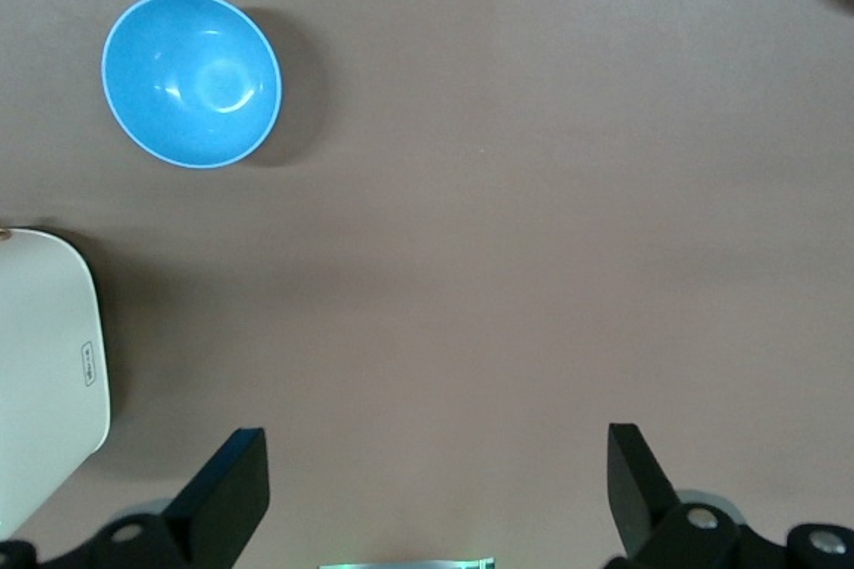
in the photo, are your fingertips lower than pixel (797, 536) no
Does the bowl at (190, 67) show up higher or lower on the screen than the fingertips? higher
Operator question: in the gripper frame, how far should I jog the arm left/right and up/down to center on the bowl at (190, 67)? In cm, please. 23.2 centimetres left, then 16.2 centimetres up
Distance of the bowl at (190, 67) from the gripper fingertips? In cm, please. ~43.9 centimetres
